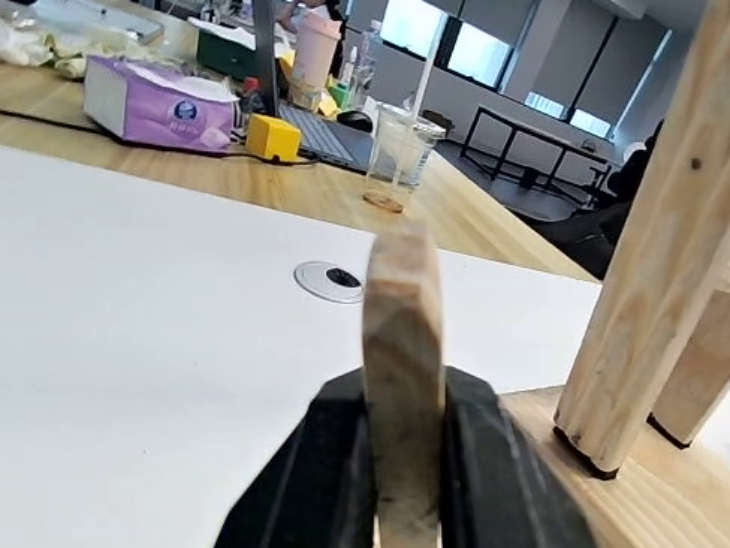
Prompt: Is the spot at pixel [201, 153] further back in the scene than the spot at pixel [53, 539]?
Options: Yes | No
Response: Yes

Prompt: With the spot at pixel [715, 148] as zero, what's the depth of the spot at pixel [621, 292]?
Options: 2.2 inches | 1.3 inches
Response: 1.3 inches

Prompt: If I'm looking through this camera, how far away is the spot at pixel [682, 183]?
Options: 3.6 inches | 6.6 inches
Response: 6.6 inches

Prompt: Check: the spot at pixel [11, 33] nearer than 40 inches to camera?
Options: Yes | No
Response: Yes

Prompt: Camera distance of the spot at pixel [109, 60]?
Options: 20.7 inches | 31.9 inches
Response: 20.7 inches

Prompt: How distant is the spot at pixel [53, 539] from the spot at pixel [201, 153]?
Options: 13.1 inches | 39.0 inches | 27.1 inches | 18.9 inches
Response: 18.9 inches

